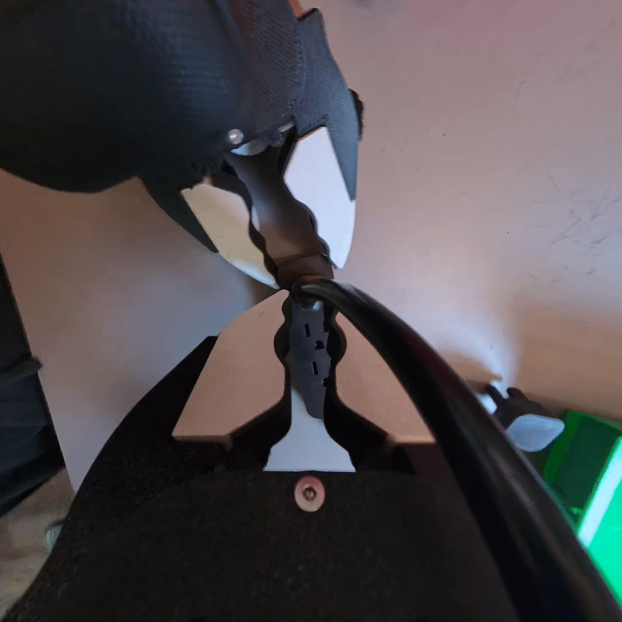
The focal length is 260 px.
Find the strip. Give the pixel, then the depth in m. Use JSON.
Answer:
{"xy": [313, 356], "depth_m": 0.186}

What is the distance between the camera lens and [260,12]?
82 millimetres

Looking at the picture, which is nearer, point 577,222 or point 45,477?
point 577,222

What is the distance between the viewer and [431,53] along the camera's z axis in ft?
0.585

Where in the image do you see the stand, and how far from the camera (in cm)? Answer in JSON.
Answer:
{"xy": [532, 431], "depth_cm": 17.5}

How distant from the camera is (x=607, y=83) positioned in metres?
0.181

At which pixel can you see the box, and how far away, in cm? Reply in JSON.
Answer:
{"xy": [589, 488], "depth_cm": 17.7}

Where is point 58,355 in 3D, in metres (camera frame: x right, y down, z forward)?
(-0.204, 0.036, 0.211)

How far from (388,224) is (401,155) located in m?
0.049

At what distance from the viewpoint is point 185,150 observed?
0.048m

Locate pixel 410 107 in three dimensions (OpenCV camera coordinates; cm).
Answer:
(7.0, -14.3, 18.4)

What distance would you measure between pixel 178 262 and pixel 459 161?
0.728 feet

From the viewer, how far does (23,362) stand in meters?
0.206

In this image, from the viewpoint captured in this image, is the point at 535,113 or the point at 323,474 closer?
the point at 323,474

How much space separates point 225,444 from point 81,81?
0.068 meters

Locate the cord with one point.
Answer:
(437, 387)

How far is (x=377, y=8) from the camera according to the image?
17.4 cm

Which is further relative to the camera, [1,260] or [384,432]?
[1,260]

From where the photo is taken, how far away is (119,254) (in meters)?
0.199

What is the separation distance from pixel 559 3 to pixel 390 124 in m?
0.131

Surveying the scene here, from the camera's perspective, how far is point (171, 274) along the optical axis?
0.202 m
